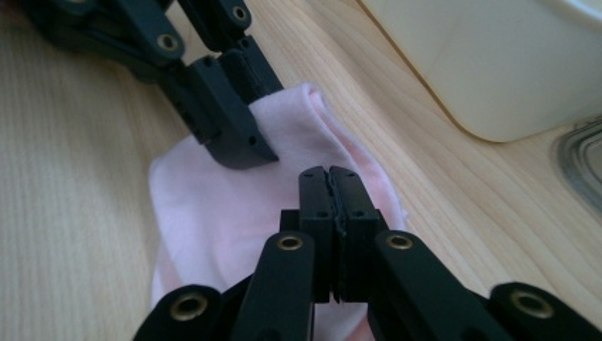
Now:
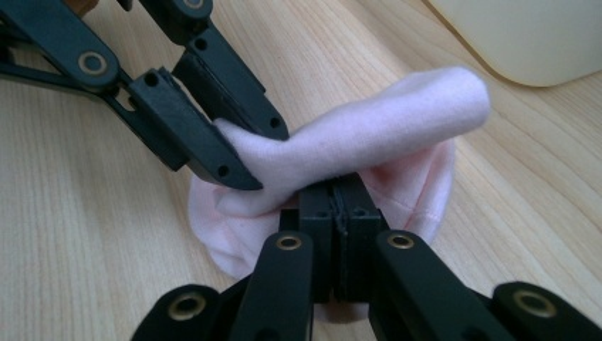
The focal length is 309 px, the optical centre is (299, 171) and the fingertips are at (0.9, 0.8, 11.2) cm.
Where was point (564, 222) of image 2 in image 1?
[514, 263]
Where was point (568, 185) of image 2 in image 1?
[517, 230]
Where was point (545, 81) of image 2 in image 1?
[504, 137]
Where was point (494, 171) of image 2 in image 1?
[458, 215]
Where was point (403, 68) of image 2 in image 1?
[382, 116]
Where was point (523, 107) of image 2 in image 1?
[482, 159]
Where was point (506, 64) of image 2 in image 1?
[471, 120]
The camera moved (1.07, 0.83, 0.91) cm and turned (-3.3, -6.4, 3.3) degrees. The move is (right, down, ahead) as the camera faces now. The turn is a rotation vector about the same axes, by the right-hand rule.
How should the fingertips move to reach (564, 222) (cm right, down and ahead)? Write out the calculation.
In image 1: (514, 263)
Lens distortion: small, but there's too little parallax to triangulate reliably
Depth by eye ≈ 12.0 cm
Right of the camera = (x − centre x) × depth / focal length = (564 − 299) × 12.0 / 309 = 10.3 cm
Down from the camera = (y − centre y) × depth / focal length = (222 − 171) × 12.0 / 309 = 2.0 cm
Offset = (right, down, depth) − fingertips = (10.3, 2.0, 12.0) − (0.9, 0.8, 11.2) = (9.4, 1.2, 0.8) cm
Between the fingers? no
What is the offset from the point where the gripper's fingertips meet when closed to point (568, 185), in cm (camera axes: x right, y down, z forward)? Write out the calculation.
In image 1: (517, 230)
Lens distortion: small
Corrected for the turn = (517, 230) rotated by (3.3, 6.4, -3.3) degrees = (574, 202)
Shift in y = 202 − 185 = 17 px
Pixels from centre = 202 − 171 = 31 px
Depth = (focal length × move down − pixels from centre × move ahead) / shift = (309 × 0.83 − 31 × 0.91) / 17 = (256.47 − 28.21) / 17 = 228.26 / 17 = 13.4 cm
Right of the camera = (x − centre x) × depth / focal length = (568 − 299) × 13.4 / 309 = 11.7 cm
Down from the camera = (y − centre y) × depth / focal length = (185 − 171) × 13.4 / 309 = 0.6 cm
Offset = (right, down, depth) − fingertips = (11.7, 0.6, 13.4) − (0.9, 0.8, 11.2) = (10.8, -0.2, 2.2) cm
Between the fingers? no
